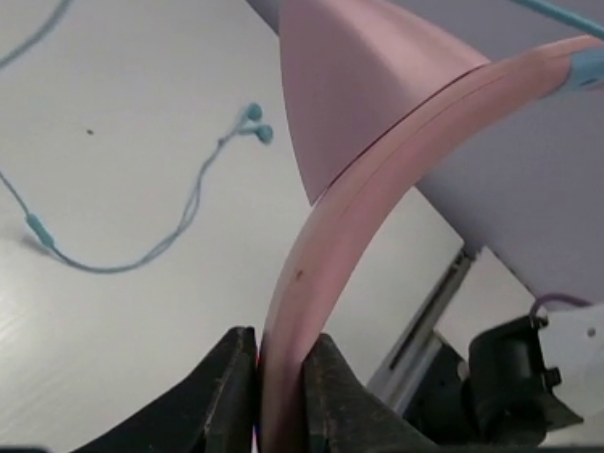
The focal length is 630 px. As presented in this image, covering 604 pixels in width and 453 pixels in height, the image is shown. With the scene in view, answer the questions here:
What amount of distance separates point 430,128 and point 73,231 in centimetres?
38.4

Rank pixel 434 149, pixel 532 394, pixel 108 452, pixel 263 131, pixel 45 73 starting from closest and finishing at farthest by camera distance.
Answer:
pixel 108 452, pixel 434 149, pixel 532 394, pixel 45 73, pixel 263 131

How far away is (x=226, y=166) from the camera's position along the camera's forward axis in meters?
0.587

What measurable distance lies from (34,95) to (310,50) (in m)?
0.425

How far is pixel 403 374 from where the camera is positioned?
57.1cm

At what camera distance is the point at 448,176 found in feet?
2.472

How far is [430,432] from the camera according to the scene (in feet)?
1.695

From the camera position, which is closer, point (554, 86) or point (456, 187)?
point (554, 86)

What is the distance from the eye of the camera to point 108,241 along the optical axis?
468 mm

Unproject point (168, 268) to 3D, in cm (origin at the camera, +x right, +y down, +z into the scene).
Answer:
(-10.3, 3.3, 48.5)

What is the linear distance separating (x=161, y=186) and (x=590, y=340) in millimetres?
349

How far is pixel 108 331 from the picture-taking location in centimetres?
42.7

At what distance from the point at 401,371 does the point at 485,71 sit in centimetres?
47.9

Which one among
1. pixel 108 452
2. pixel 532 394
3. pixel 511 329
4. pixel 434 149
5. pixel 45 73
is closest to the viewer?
pixel 108 452

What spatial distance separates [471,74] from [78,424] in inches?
13.43

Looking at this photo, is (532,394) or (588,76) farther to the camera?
(532,394)

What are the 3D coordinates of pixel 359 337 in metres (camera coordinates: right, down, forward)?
(0.052, 0.101, 0.565)

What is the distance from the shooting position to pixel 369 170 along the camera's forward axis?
12.3 cm

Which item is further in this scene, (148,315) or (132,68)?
(132,68)

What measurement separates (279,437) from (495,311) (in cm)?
62.7

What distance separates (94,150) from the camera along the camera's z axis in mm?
508

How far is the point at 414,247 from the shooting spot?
694 mm

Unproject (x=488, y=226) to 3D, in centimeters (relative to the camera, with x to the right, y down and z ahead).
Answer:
(22.4, 0.1, 75.7)
